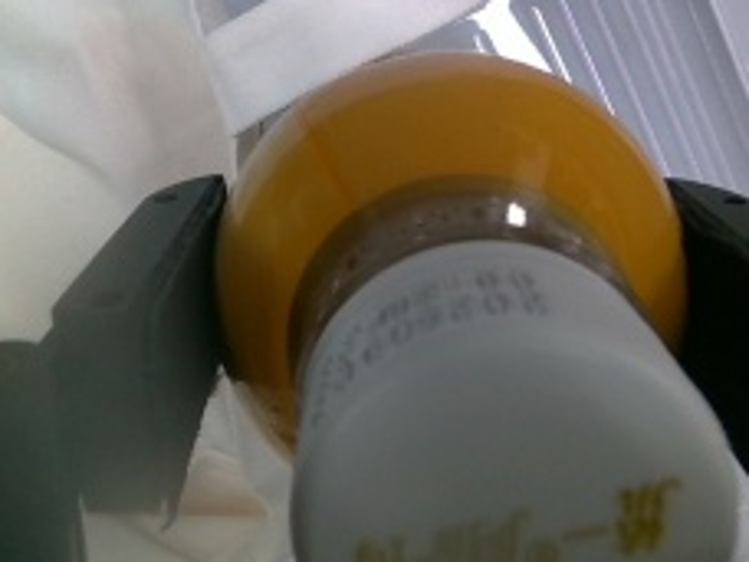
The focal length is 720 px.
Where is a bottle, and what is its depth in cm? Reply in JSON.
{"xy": [451, 290], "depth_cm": 6.0}
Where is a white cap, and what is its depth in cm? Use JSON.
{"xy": [514, 455], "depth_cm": 5.4}
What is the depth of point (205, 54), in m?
0.171
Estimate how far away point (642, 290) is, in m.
0.084
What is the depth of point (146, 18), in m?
0.200
